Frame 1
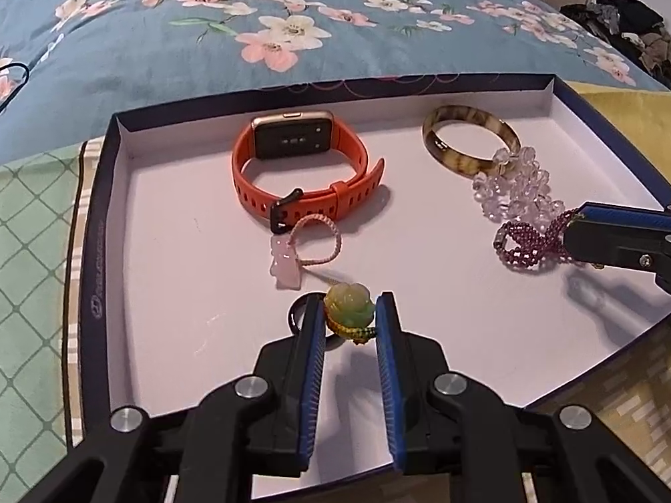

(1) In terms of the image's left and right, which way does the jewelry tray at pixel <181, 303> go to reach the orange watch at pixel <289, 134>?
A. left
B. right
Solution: B
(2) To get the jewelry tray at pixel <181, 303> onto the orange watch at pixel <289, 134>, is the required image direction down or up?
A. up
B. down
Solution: A
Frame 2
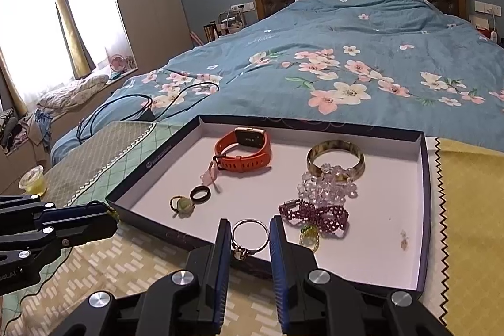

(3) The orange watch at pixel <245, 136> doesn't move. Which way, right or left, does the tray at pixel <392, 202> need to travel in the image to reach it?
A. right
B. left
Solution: B
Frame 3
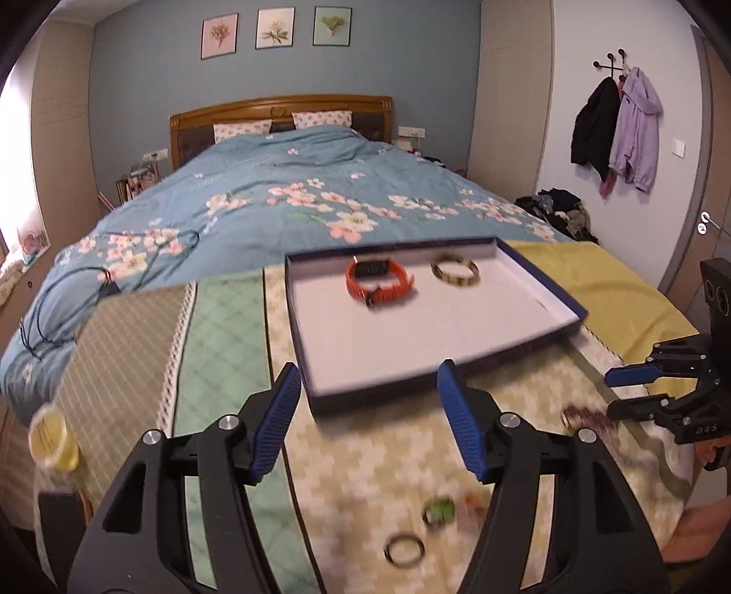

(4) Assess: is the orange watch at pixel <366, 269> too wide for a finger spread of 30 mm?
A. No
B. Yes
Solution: B
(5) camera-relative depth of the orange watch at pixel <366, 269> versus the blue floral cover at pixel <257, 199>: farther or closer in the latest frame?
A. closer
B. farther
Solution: A
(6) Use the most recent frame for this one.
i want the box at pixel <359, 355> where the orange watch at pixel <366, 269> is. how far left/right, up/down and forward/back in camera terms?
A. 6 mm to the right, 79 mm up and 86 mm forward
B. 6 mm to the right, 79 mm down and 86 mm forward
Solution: A
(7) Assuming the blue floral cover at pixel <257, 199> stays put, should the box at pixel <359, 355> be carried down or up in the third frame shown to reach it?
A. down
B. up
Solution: B
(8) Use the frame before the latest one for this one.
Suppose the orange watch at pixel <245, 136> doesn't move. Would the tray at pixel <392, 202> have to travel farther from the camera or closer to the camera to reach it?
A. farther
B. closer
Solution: A
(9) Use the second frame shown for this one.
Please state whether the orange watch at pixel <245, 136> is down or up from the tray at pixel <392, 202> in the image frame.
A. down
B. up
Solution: B
